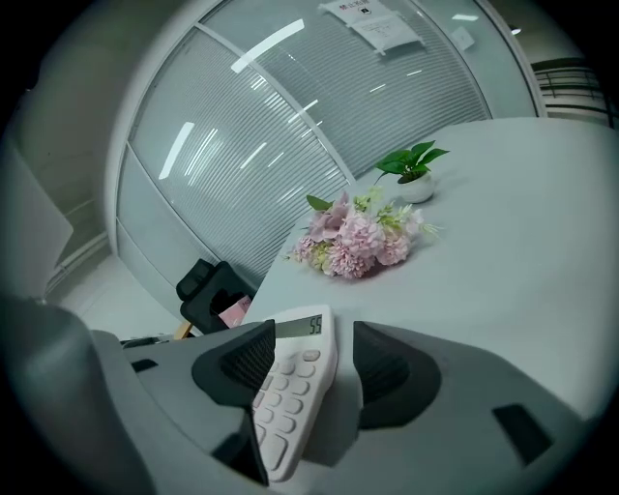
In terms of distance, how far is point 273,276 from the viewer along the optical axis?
41.1 centimetres

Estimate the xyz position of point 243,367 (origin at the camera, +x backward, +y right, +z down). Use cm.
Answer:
(-5.8, -3.5, 6.0)

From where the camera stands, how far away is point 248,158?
710mm

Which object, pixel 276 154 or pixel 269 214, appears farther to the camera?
pixel 269 214

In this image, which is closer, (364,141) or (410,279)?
(410,279)

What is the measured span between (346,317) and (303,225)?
1.784ft

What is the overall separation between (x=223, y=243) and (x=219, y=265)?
18.0 cm

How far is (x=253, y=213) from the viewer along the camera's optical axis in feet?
2.880

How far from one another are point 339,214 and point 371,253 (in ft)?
0.192

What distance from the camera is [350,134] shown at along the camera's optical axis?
61.9 cm

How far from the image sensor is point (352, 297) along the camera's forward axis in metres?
0.174

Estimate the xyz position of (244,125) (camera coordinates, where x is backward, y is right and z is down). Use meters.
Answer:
(-0.617, -0.370, -0.680)

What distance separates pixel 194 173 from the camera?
75.8 centimetres

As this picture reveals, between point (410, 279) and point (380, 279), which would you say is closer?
point (410, 279)

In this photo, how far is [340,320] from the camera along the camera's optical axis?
15.7cm

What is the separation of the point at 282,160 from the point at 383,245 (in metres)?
0.780

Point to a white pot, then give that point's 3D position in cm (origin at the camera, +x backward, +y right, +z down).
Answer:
(411,175), at (-19.2, 15.9, -11.7)

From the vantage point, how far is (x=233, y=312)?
2.371 feet
